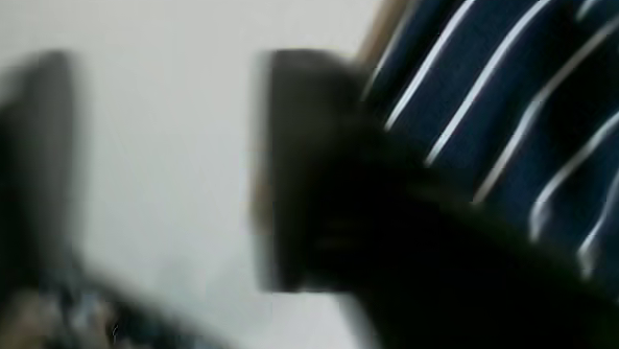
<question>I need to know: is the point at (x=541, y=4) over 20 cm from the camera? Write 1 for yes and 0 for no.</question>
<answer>1</answer>
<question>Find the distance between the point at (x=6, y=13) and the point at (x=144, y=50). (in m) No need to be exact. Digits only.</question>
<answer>0.05</answer>
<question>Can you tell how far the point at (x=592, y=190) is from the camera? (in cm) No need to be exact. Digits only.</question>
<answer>26</answer>
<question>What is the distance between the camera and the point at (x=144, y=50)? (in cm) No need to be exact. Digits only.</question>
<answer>20</answer>
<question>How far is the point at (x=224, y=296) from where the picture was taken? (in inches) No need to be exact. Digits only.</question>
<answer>8</answer>
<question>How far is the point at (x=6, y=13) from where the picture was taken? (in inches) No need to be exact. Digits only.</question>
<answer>7</answer>
